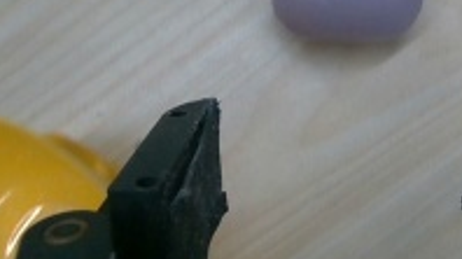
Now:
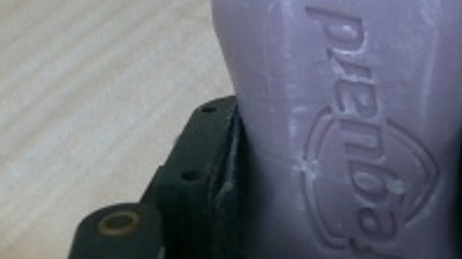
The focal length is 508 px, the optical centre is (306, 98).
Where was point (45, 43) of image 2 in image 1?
out of view
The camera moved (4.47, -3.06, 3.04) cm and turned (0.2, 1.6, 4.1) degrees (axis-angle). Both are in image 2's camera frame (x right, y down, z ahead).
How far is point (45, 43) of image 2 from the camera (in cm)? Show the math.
In image 1: out of view, so can't triangulate
Depth by eye ~ 16.1 cm
